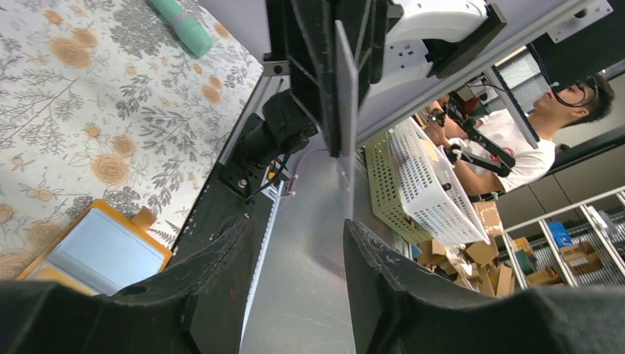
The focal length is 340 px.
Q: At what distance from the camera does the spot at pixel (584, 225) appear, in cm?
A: 342.8
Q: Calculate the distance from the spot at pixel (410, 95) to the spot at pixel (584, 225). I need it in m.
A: 3.649
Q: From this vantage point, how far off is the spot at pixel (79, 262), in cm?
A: 31.8
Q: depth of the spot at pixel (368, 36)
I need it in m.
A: 0.203
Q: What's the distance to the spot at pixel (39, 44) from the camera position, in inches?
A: 16.1
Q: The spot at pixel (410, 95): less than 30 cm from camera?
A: no
